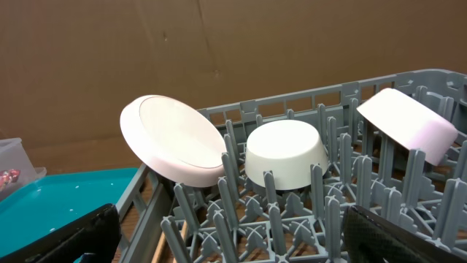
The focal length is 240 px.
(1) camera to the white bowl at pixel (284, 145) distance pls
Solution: About 0.309 m from the camera.
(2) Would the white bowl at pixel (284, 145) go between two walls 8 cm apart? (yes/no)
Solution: no
